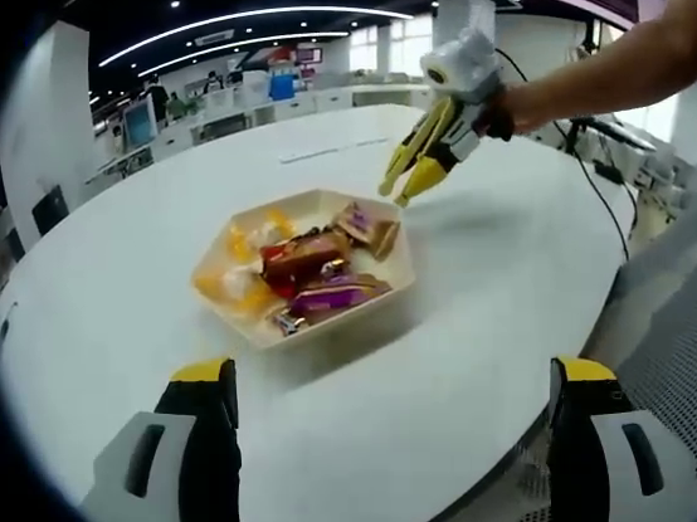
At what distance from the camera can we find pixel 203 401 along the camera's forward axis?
7.5cm

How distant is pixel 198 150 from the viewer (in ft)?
2.634

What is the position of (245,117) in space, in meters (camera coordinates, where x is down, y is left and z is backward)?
(-1.702, 1.314, -2.733)

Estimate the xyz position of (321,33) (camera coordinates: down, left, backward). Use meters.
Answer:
(-5.357, 0.905, -4.588)

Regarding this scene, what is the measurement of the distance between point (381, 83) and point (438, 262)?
4691 mm

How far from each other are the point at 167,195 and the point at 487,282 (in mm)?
629

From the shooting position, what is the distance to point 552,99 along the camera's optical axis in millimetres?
194

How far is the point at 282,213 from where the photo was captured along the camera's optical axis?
0.316 meters

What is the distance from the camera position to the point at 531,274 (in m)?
0.226

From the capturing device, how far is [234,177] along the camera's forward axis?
1.638 ft

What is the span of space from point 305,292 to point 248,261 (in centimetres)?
10.3

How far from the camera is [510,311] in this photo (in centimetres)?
19.8

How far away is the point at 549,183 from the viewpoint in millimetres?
399

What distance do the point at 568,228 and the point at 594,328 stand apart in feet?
0.613

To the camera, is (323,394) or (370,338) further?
(370,338)

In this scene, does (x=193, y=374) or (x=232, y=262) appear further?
(x=232, y=262)

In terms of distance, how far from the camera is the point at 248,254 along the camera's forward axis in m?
0.274

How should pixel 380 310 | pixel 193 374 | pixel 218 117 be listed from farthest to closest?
1. pixel 218 117
2. pixel 380 310
3. pixel 193 374

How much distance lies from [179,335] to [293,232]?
172 mm

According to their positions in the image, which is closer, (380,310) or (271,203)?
(380,310)

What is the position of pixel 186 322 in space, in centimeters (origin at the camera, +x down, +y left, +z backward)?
(6.0, 16.0, -22.0)

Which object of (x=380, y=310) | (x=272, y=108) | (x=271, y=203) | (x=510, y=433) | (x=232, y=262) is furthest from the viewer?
(x=272, y=108)

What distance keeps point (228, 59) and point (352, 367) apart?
283.24 inches
